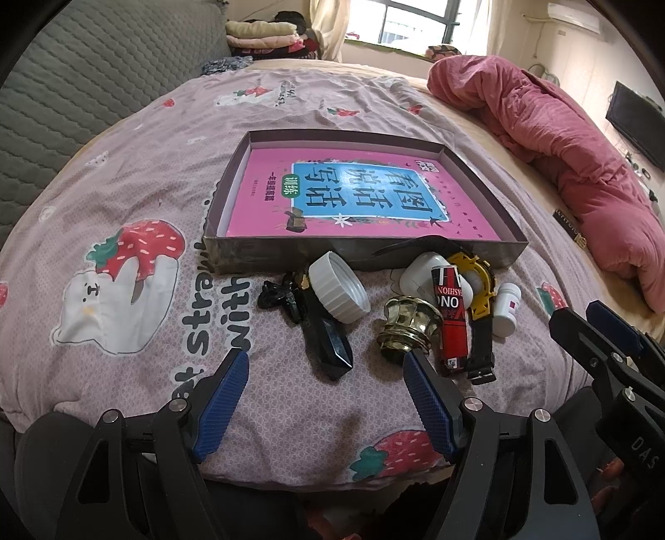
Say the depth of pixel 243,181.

roughly 26.2cm

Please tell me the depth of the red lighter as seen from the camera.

roughly 16.6cm

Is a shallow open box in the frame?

yes

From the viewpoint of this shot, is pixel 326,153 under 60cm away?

yes

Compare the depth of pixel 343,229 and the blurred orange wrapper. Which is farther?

not in the image

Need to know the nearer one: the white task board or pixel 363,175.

not in view

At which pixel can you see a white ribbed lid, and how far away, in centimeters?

338,286, 15.4cm

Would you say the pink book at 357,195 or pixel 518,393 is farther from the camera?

the pink book at 357,195

